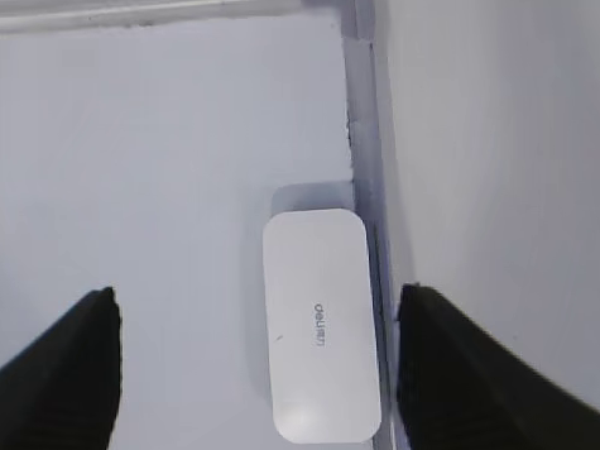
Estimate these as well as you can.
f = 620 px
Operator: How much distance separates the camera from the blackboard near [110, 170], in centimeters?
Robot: 39.3 centimeters
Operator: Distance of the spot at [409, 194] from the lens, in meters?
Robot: 0.390 meters
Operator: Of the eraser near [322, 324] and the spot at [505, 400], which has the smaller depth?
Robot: the spot at [505, 400]
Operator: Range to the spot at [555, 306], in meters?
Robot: 0.385 meters
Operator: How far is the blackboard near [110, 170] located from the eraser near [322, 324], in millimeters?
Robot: 168 millimeters
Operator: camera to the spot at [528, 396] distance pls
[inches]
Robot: 3.3 inches
